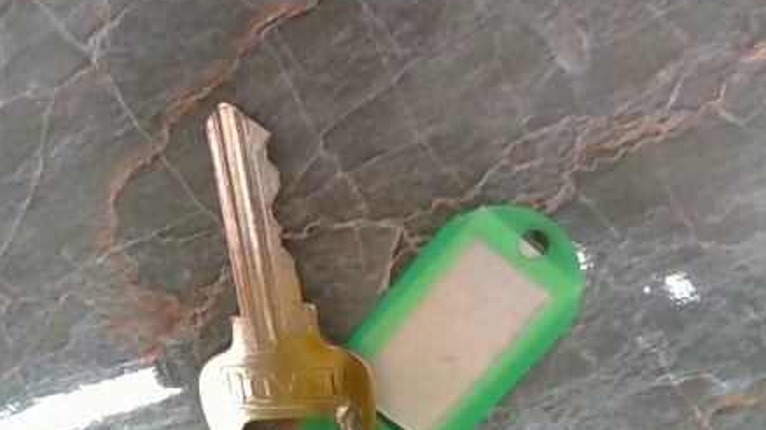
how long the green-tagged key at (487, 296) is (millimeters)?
36mm.

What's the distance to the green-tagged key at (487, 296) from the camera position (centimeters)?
9.2cm.

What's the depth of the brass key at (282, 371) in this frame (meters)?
0.093m.

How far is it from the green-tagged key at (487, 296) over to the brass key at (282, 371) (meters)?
0.030m.

